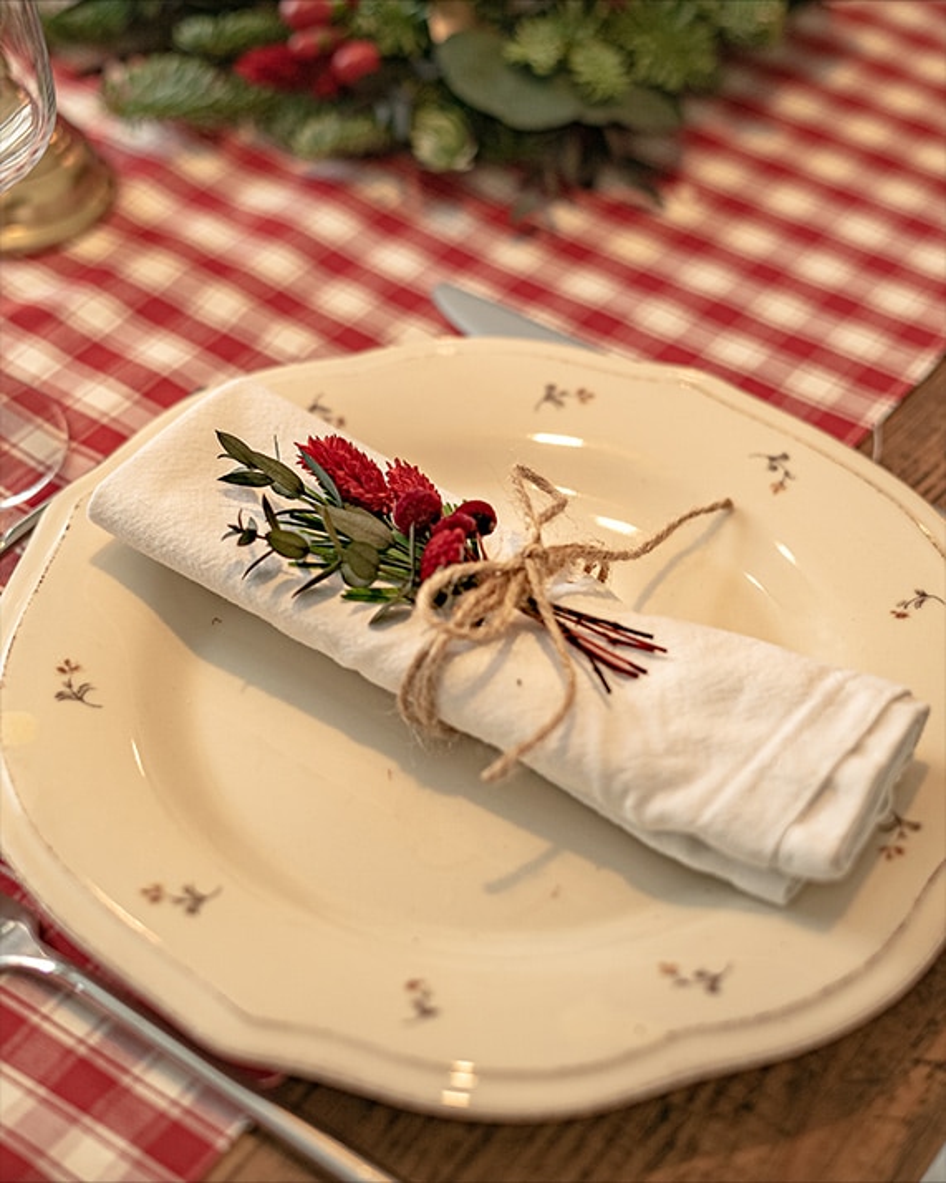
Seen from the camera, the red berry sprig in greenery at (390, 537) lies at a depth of 54.1 cm.
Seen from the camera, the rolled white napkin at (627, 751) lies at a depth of 49.9 cm.
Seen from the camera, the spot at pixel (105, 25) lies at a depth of 78.1 cm.
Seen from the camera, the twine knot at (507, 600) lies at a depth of 52.0 cm.
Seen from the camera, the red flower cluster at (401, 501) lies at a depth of 53.8 cm.
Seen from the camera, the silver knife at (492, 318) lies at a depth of 65.9 cm.
